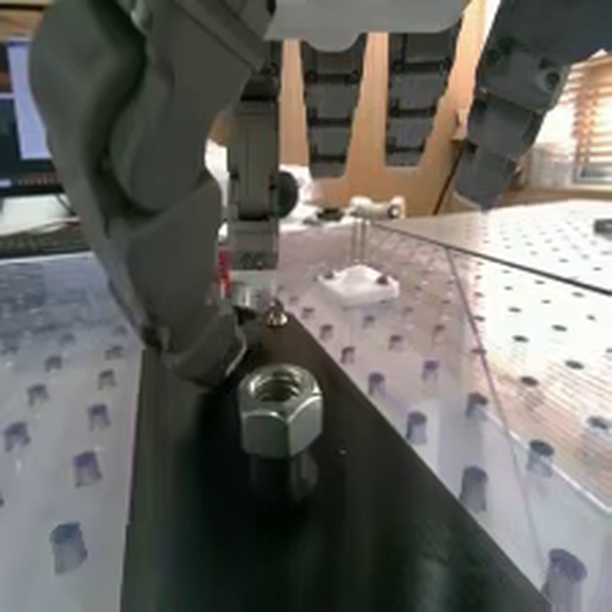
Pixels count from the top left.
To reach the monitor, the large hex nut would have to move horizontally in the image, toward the left.
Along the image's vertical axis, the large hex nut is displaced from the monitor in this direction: down.
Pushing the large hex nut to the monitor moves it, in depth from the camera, farther
